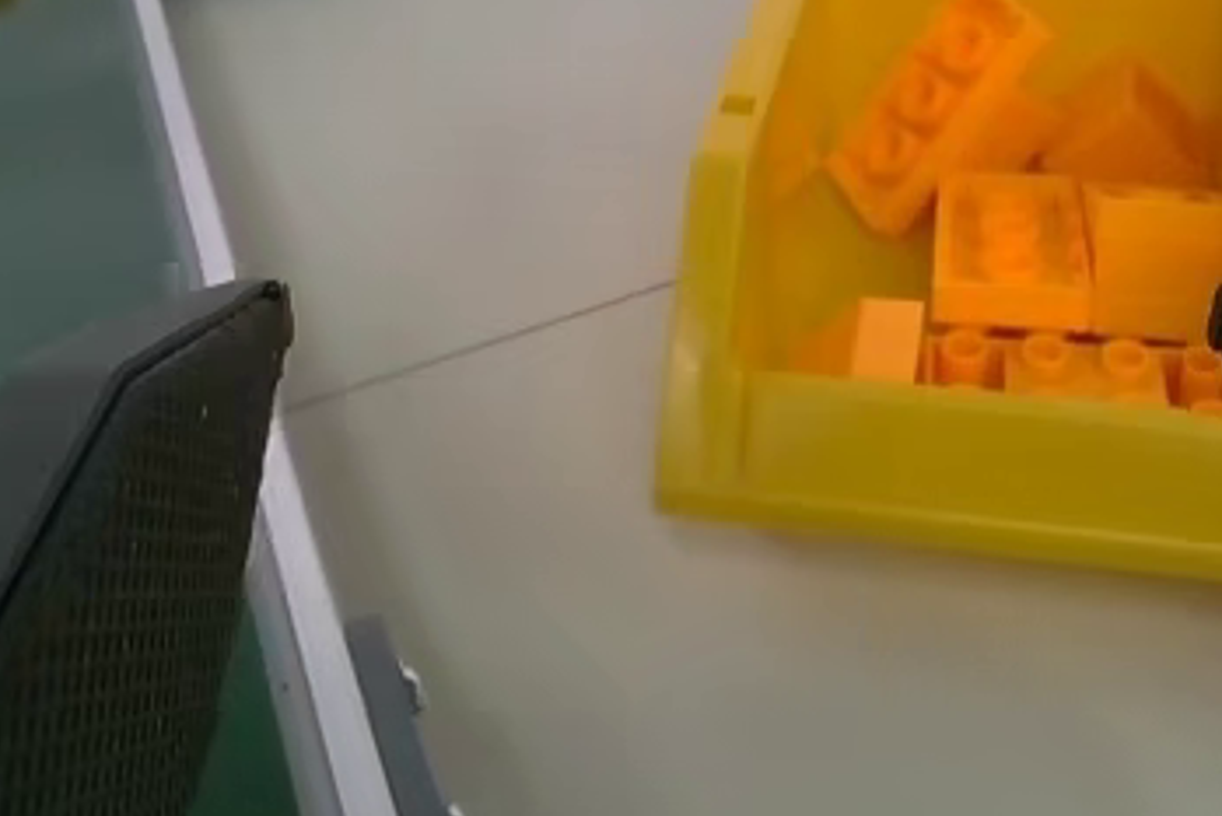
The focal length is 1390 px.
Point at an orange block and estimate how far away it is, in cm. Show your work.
Location: (1129, 134)
Opposite edges: (1061, 115), (1194, 125)
Size in pixels = sqrt((1194 - 1061)**2 + (125 - 115)**2) = 133 px
Actual size ~ 3.3 cm
Distance = focal length * actual size / size in pixels = 1390 * 3.3 / 133 = 34.5 cm
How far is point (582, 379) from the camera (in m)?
0.33
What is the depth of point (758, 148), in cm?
27.1
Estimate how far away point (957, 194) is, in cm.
32.9
